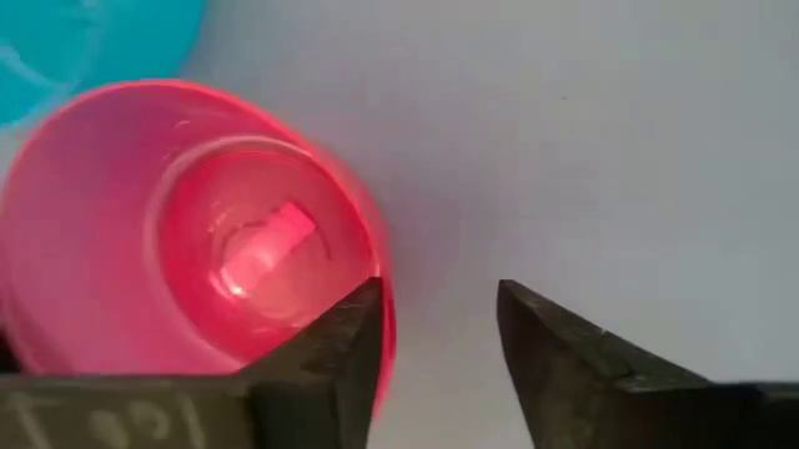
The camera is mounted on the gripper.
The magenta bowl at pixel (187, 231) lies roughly 9 centimetres from the fingertips.
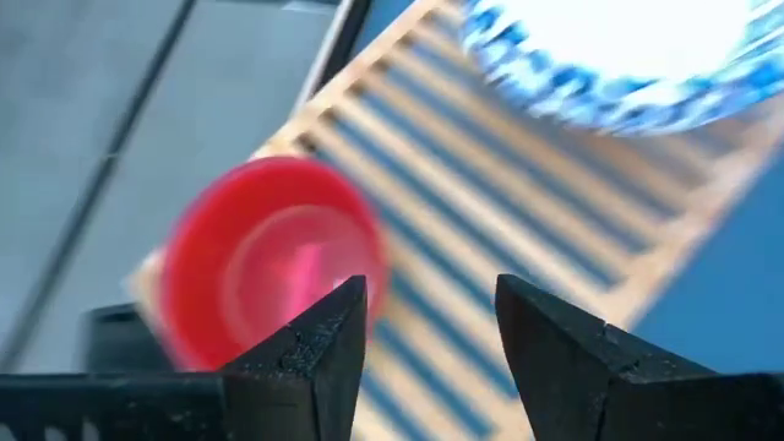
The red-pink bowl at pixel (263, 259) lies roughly 17 centimetres from the fingertips.
